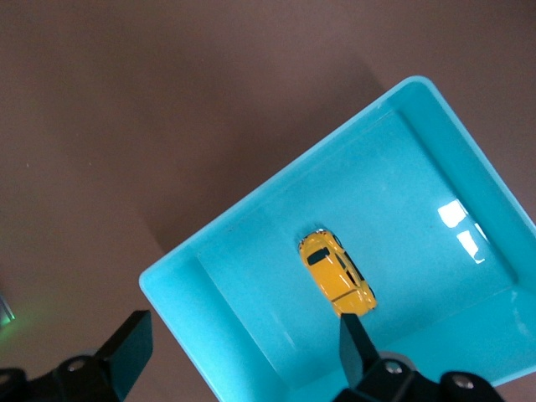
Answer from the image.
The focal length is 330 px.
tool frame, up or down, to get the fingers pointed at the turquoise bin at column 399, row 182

Move up.

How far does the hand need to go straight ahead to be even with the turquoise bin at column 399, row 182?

Roughly 18.5 centimetres.

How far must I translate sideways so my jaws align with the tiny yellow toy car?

8.3 centimetres right, more or less.

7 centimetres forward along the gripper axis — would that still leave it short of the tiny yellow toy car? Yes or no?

yes

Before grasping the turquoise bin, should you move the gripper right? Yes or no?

yes

